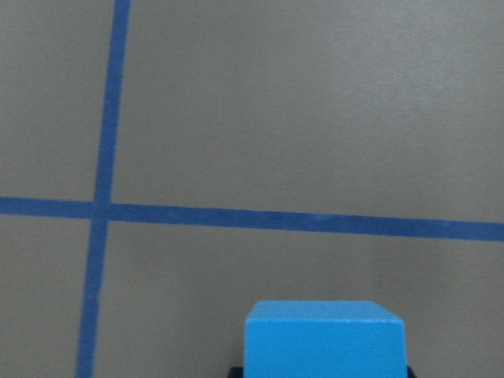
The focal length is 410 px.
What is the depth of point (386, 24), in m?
0.240
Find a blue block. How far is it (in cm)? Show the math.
Pixel: (295, 338)
Edge pixels: (245, 339), (404, 339)
Apparent size = 404 - 245 = 159 px
Real size ≈ 5.1 cm
Distance = focal length · real size / apparent size = 410 · 5.1 / 159 = 13.2 cm
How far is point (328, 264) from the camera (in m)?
0.217
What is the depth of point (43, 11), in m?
0.252
